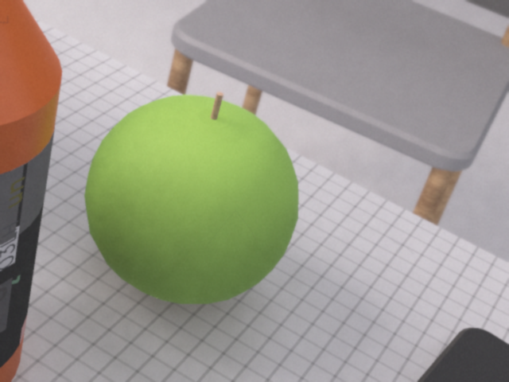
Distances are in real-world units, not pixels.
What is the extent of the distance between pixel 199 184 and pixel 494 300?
16.2 cm

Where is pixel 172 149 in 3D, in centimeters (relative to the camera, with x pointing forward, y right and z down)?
(33.1, -2.8, -1.4)

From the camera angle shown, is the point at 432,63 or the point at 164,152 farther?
the point at 432,63

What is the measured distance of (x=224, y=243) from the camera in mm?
331

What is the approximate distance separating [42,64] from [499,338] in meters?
0.22

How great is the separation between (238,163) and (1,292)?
9.3 centimetres

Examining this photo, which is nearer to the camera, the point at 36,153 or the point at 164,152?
the point at 36,153

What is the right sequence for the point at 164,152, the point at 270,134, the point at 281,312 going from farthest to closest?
the point at 281,312 → the point at 270,134 → the point at 164,152

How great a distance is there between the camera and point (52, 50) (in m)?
0.27

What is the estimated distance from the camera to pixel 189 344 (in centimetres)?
35.6

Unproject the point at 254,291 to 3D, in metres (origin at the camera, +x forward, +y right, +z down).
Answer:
(0.388, 0.000, 0.040)

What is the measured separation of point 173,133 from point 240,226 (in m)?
0.04

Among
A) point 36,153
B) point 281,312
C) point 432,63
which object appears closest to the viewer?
point 36,153

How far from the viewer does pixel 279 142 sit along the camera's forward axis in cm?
35.8

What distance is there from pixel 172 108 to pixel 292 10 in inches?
44.03

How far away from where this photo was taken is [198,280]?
0.34 metres

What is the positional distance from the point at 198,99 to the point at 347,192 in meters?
0.13

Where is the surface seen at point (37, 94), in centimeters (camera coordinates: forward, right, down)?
(25.4, -5.6, -2.5)

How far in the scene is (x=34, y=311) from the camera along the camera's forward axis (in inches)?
13.82

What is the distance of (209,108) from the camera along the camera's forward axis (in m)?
0.35

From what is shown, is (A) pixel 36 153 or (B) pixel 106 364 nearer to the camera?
(A) pixel 36 153

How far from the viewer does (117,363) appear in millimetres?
341

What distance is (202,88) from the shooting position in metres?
2.11
